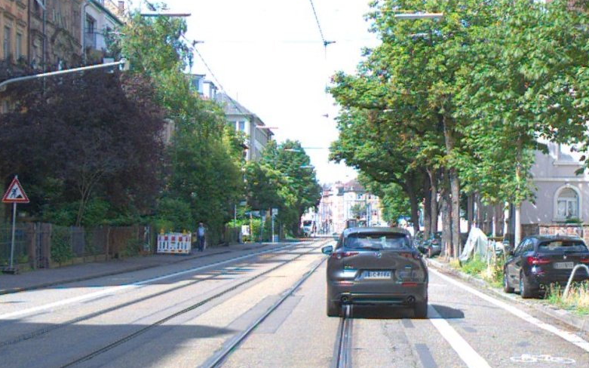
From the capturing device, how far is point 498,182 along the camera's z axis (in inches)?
1650

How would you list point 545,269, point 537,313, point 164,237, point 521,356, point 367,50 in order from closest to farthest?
point 521,356
point 537,313
point 545,269
point 367,50
point 164,237

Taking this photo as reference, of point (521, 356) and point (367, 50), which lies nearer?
point (521, 356)

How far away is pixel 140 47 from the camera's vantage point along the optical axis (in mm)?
71722

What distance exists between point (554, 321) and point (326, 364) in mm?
8049

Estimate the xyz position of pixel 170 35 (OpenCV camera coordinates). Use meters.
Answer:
(-7.35, -8.44, 74.07)

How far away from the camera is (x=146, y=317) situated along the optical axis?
815 inches

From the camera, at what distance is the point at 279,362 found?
45.5ft

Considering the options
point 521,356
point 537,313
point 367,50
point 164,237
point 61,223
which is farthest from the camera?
point 164,237

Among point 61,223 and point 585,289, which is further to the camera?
point 61,223

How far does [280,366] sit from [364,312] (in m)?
8.66

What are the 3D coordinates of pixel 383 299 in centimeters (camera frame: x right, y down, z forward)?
(150, 185, 2042)

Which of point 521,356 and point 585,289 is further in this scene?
point 585,289

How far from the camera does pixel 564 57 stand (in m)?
22.2

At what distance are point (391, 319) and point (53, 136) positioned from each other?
34208 millimetres

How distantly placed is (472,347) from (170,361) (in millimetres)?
4049

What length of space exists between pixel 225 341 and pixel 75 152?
35.4 meters

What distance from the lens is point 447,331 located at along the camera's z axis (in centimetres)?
1793

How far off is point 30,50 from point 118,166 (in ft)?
54.2

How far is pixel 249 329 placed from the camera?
18512mm

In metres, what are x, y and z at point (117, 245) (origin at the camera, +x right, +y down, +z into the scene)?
(-8.29, 2.76, 57.85)

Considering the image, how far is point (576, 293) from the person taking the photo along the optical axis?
2432 centimetres

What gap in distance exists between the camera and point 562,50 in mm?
23484
